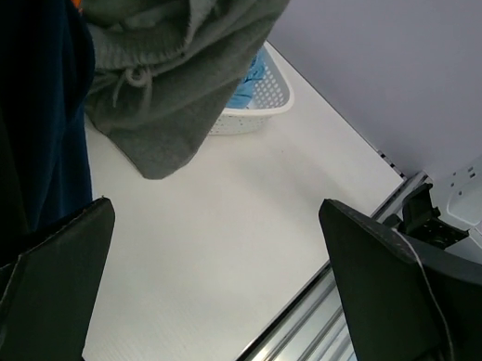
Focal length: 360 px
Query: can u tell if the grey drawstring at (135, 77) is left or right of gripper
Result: left
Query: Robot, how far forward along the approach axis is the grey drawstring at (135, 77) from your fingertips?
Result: 22.7 cm
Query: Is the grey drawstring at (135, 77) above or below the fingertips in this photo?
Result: above
